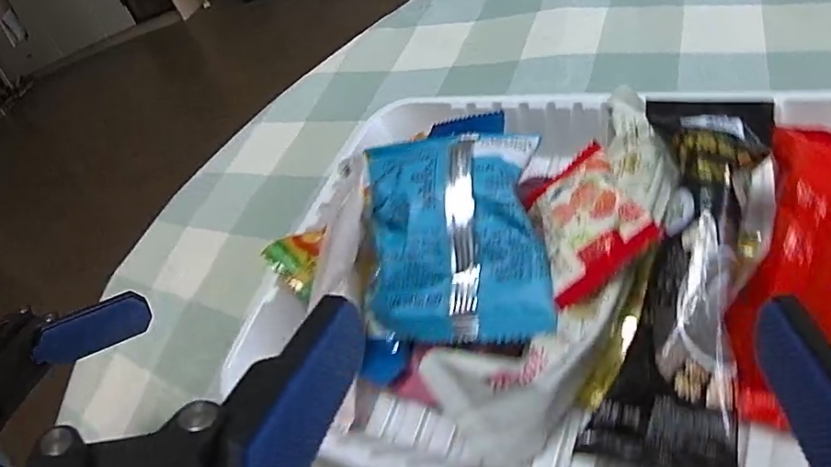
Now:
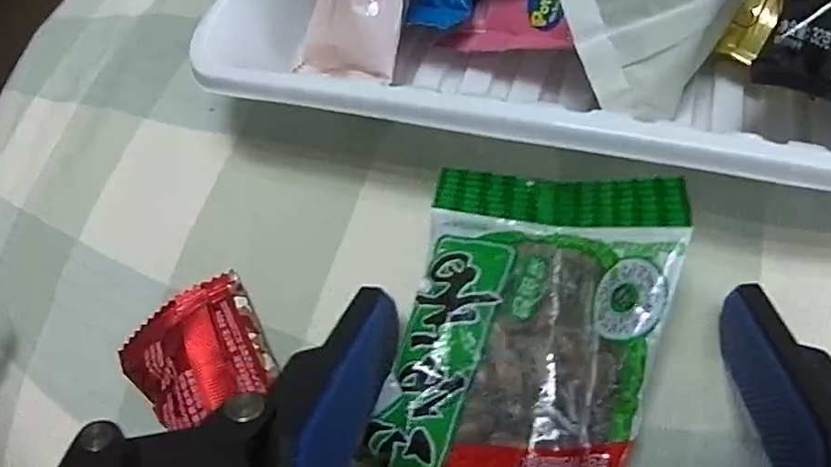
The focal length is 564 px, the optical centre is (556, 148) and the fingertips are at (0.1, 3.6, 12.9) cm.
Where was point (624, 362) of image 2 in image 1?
out of view
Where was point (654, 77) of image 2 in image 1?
[510, 443]
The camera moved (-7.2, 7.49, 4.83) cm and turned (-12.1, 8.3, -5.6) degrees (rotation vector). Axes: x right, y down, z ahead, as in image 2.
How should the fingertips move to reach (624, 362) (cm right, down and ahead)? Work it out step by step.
Match in image 1: out of view, so can't triangulate
Depth by eye ≈ 9.5 cm
Right of the camera ≈ 1.2 cm
Down from the camera ≈ 3.8 cm
Offset = (right, down, depth) - fingertips = (1.2, 3.8, 9.5) - (0.1, 3.6, 12.9) = (1.1, 0.2, -3.4) cm
If I closed now, would that point be between the fingertips? maybe
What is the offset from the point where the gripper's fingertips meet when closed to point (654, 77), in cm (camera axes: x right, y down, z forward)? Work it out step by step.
Match in image 1: (510, 443)
Lens distortion: large, but it has little effect on this depth
Without the rotation = (510, 443) rotated by (12.1, -8.3, 5.6) degrees = (412, 301)
Disparity in x = 412 - 654 = -242 px
Pixels from centre = 412 - 556 = -144 px
Depth = (focal length · move right - pixels from centre · move ahead) / disparity = (564 · (-7.2) - (-144) · 4.83) / (-242) = (-4060.8 - (-695.52)) / (-242) = -3365.28 / (-242) = 13.9 cm
Right of the camera = (x - centre x) · depth / focal length = (654 - 556) · 13.9 / 564 = 2.4 cm
Down from the camera = (y - centre y) · depth / focal length = (77 - 148) · 13.9 / 564 = -1.7 cm
Offset = (right, down, depth) - fingertips = (2.4, -1.7, 13.9) - (0.1, 3.6, 12.9) = (2.3, -5.3, 1.0) cm
If I closed now, would that point be between the fingertips? no
